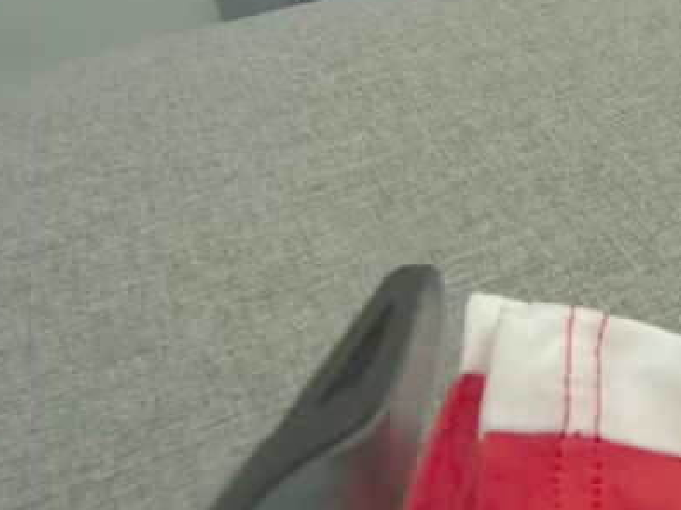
What distance separates the surface at (662,195) from the camera in cm? 16.0 centimetres or so.
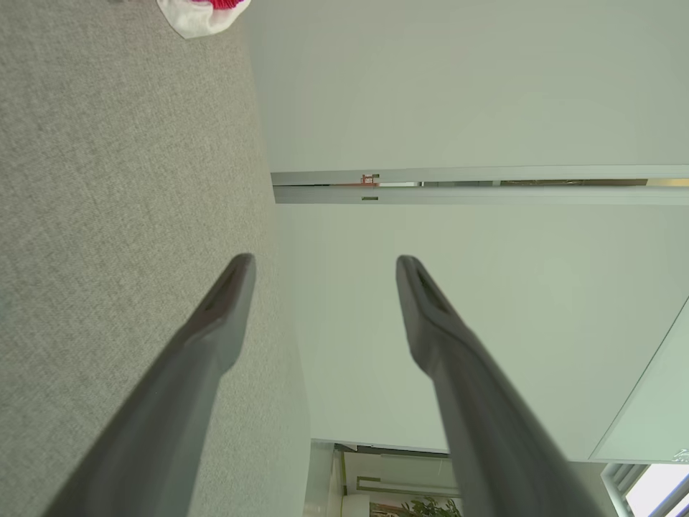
What distance separates the surface at (263,337) from the camera in cm? 37.3 centimetres or so.
